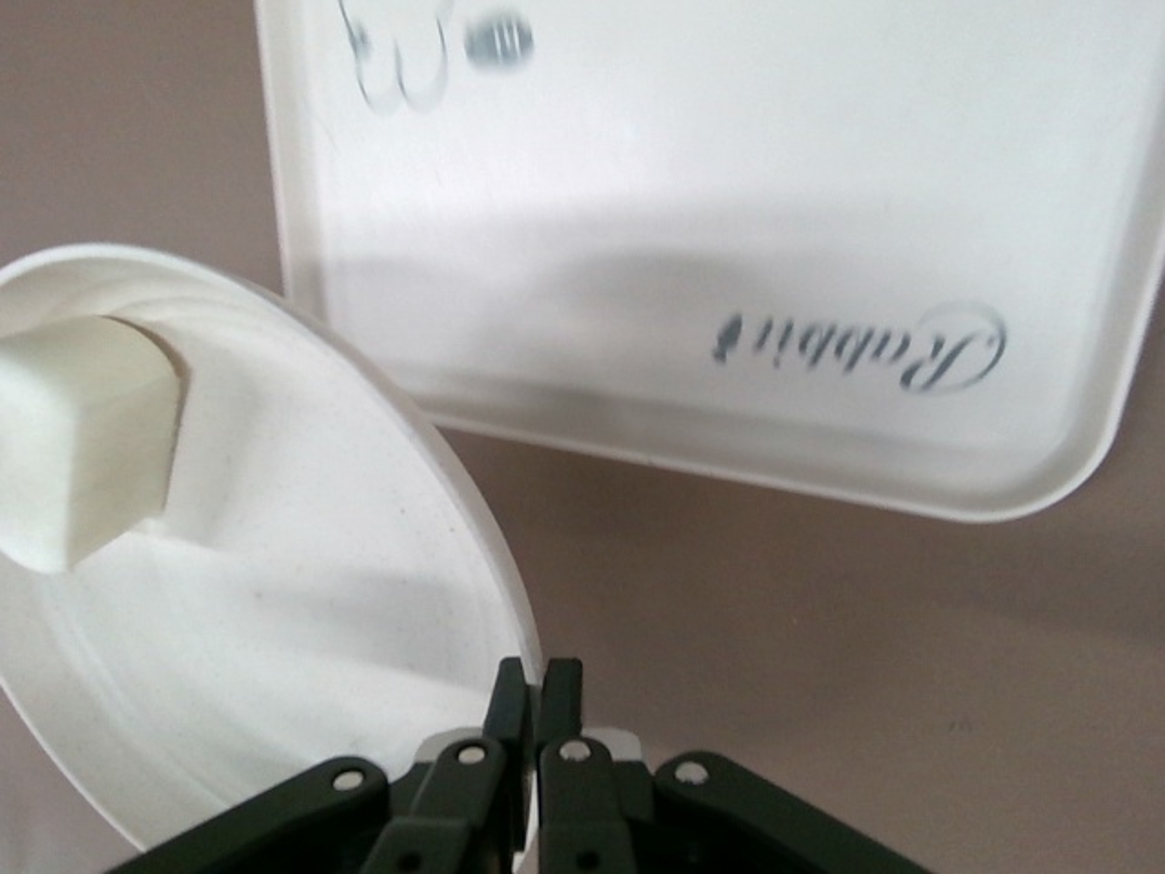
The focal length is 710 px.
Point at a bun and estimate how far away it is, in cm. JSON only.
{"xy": [82, 465], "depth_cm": 17.8}
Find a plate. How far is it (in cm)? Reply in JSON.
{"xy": [275, 621], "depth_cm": 21.8}
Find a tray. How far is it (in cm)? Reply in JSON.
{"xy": [729, 203], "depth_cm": 22.6}
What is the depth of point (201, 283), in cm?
17.9
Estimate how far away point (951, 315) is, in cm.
20.8
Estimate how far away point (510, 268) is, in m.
0.267
